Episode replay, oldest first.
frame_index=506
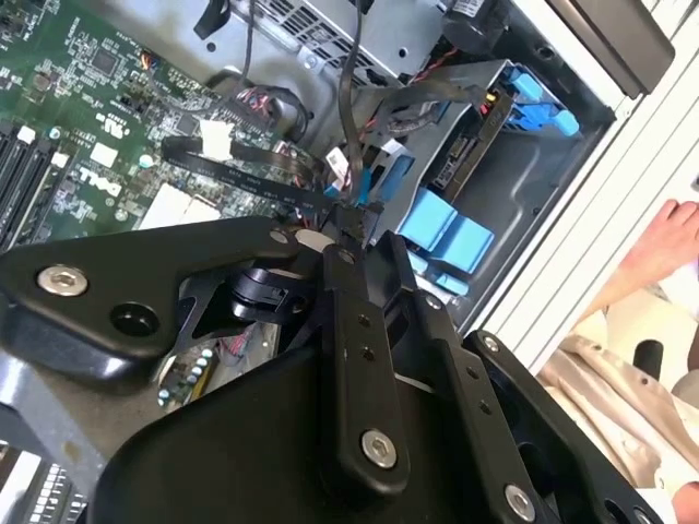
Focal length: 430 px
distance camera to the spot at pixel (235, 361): 11.3in
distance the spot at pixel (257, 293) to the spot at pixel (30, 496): 11.5in
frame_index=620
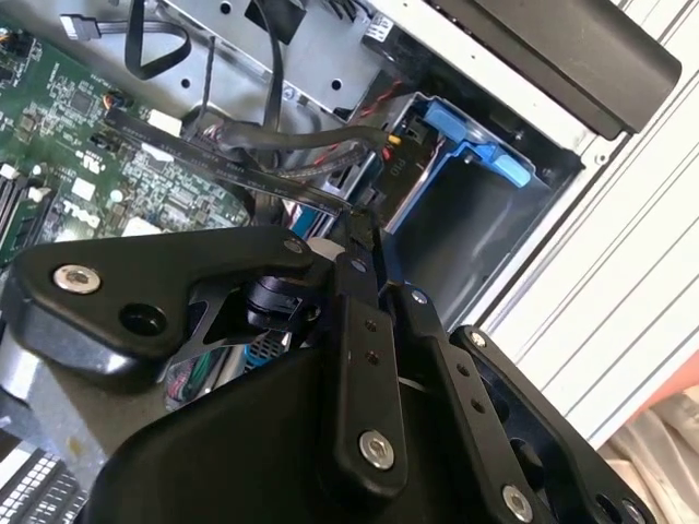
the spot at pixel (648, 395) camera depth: 16.1in
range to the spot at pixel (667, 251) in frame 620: 14.1in
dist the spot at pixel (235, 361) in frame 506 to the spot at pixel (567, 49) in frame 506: 10.1in
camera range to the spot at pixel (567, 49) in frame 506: 7.8in
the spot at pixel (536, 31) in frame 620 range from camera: 5.6in
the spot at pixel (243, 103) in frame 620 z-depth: 11.7in
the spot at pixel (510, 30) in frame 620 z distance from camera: 5.6in
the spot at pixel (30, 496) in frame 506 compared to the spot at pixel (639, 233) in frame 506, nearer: the spot at pixel (30, 496) in frame 506
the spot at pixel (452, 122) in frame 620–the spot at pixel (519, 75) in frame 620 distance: 1.1in
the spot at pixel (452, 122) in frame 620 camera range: 6.3in
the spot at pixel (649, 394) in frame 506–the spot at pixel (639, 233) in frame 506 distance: 14.9in
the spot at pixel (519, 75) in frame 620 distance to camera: 5.8in
